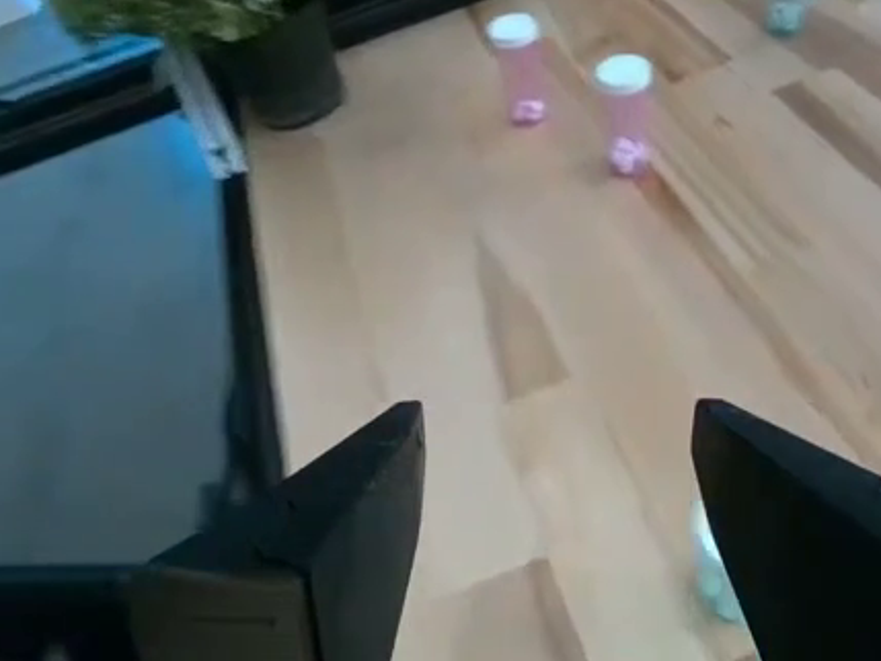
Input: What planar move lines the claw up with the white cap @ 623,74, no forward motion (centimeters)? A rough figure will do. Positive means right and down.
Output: [5, -5]
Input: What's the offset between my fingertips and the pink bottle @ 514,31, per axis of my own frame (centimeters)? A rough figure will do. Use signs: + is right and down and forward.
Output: [-1, -7, 31]
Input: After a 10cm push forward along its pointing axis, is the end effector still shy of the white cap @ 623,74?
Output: yes
